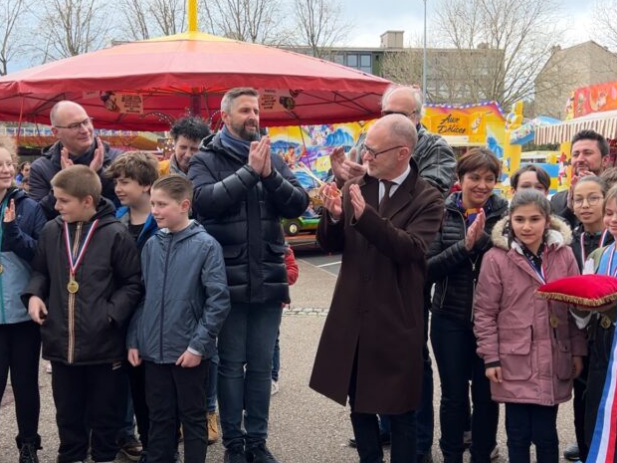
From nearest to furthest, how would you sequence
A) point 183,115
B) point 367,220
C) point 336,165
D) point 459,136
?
point 367,220 < point 336,165 < point 183,115 < point 459,136

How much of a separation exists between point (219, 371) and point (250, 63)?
2220 millimetres

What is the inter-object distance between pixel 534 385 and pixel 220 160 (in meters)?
2.02

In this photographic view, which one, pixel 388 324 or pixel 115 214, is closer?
pixel 388 324

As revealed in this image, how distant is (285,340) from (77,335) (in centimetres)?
388

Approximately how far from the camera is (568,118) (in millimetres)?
16565

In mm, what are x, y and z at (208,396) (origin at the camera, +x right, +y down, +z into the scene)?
(-647, 1067, 4288)

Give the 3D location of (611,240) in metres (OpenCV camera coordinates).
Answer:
(1.66, 0.05, 3.71)

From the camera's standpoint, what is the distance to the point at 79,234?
351 cm

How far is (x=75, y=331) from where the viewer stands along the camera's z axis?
338cm

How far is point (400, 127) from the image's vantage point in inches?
126

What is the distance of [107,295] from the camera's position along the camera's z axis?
3.45 meters

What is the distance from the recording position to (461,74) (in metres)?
36.8

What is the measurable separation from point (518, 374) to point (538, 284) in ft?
1.46

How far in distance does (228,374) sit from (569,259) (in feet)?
6.28

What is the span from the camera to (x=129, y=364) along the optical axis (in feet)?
12.2

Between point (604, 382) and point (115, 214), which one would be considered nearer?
point (604, 382)

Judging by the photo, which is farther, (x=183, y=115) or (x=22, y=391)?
(x=183, y=115)

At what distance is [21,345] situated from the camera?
12.0ft

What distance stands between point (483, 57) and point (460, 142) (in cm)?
1998

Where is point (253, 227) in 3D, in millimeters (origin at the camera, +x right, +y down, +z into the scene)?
(-307, -22, 3712)

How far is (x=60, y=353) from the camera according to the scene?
3389 mm

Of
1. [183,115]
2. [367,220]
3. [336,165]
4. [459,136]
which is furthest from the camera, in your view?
[459,136]
